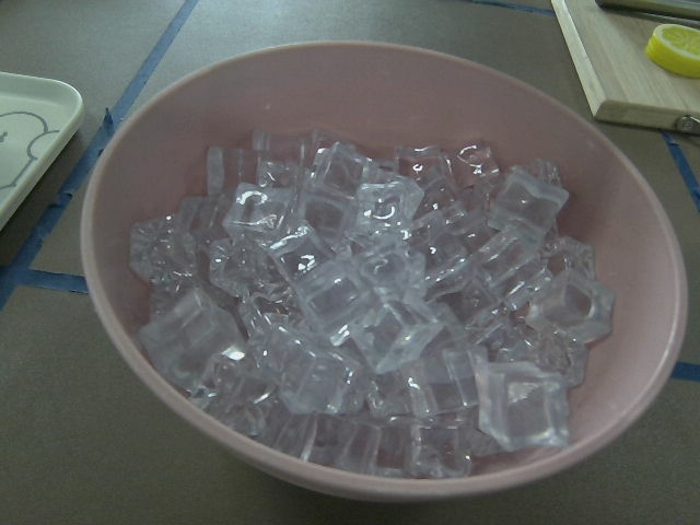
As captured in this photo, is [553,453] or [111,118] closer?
[553,453]

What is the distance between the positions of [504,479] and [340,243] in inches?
4.52

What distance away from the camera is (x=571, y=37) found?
1.499 feet

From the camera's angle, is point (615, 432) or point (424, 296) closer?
point (615, 432)

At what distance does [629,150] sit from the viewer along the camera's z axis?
0.373 metres

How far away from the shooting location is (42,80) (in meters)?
0.334

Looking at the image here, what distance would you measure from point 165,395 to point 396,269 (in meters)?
0.102

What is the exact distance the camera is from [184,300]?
0.167 metres

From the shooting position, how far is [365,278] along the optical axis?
0.194 metres

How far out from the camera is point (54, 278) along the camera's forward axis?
255 mm

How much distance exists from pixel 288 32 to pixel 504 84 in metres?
0.263

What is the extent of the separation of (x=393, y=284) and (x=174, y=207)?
9.9 centimetres

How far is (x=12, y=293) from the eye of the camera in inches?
9.72

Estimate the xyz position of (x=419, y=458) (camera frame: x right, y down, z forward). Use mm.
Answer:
(22, 62, 163)

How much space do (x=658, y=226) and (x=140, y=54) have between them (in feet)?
1.212

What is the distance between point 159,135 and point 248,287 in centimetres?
7.3

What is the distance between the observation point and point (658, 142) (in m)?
0.384

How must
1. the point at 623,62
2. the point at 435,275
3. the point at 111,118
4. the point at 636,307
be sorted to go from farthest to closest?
1. the point at 623,62
2. the point at 111,118
3. the point at 435,275
4. the point at 636,307

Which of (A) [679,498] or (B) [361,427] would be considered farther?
(A) [679,498]

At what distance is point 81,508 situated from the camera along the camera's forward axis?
7.57 inches

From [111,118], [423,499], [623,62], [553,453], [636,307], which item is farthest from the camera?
[623,62]

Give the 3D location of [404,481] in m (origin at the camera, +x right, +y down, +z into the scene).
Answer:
(0.013, 0.051, 0.120)

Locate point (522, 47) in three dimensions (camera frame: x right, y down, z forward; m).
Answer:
(0.153, -0.195, 0.454)
